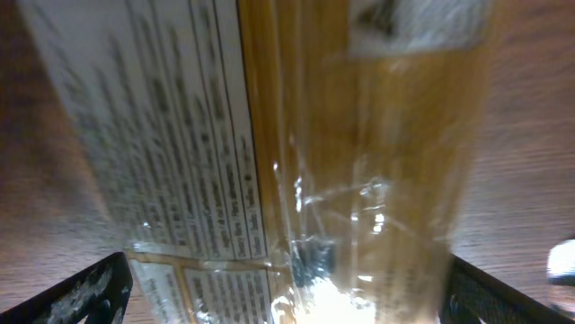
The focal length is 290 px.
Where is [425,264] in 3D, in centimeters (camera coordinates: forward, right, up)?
(7.1, 3.4, -2.5)

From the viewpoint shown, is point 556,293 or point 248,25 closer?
point 248,25

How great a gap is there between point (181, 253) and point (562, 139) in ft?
0.342

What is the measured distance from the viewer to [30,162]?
0.279 ft

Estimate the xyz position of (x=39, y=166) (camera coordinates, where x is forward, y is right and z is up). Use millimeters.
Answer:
(85, -73, -1)

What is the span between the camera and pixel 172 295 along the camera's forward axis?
0.068m

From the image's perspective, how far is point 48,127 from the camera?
80 millimetres

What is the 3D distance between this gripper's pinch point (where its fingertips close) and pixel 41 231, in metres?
0.081

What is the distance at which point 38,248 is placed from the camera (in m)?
0.099

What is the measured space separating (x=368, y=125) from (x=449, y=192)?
2.7 cm

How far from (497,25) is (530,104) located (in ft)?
0.079

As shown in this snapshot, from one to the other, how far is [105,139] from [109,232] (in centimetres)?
5.8

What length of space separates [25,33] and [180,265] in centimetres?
6.7

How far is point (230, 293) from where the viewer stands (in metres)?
0.066

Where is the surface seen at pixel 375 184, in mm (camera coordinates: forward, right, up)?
(57, 18, -4)

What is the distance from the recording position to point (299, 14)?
4.2cm

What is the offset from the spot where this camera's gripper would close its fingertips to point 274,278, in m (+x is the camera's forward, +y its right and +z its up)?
(-0.030, -0.002, 0.009)

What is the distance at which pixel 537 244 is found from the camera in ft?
0.316

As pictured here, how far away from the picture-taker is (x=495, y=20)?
0.068 meters

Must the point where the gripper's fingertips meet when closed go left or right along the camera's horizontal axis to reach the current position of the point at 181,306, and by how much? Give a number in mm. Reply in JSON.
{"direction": "left", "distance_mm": 25}

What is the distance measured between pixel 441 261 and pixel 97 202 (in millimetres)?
101

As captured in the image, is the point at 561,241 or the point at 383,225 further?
the point at 561,241

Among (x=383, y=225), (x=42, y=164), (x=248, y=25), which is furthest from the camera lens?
(x=42, y=164)

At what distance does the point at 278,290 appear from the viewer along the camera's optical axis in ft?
0.218

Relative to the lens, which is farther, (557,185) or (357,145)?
(557,185)

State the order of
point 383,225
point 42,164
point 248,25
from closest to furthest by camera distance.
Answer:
point 248,25 < point 383,225 < point 42,164
